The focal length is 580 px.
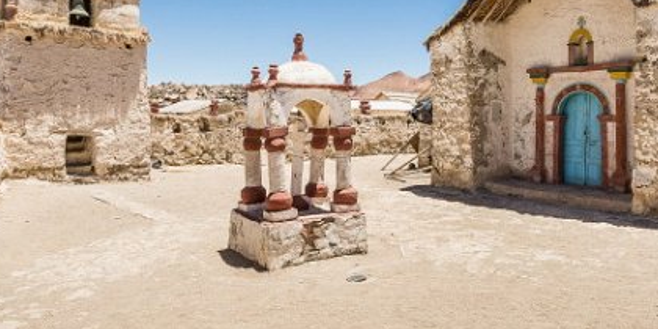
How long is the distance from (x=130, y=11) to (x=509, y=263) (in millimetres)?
12694

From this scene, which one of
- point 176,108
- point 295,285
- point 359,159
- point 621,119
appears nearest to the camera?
point 295,285

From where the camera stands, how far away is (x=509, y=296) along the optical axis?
18.6 feet

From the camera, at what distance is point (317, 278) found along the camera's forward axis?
671 centimetres

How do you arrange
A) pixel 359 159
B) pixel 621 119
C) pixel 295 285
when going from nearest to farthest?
pixel 295 285 < pixel 621 119 < pixel 359 159

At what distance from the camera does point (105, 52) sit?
15595mm

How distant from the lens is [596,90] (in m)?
10.8

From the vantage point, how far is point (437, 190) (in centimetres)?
1299

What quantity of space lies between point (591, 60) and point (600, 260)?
5.50m

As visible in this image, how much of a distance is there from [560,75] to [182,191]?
29.2 feet

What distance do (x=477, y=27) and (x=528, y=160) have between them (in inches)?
125

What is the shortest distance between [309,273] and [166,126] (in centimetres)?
1442

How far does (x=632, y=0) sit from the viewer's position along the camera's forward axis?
359 inches

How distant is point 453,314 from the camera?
5.30 metres

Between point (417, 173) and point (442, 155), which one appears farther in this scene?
point (417, 173)

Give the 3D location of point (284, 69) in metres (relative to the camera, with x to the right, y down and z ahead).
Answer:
(-0.57, -1.27, 7.84)

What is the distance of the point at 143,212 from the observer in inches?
446

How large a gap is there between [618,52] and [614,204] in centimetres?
298

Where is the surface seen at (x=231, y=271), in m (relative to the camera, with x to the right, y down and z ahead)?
(-1.12, 1.26, 7.17)

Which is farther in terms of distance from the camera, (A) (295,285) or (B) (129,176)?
(B) (129,176)

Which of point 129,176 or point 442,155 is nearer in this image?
point 442,155

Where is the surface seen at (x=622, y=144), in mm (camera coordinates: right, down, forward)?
(5578, -358, 10336)

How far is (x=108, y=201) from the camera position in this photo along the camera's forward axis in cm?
1239
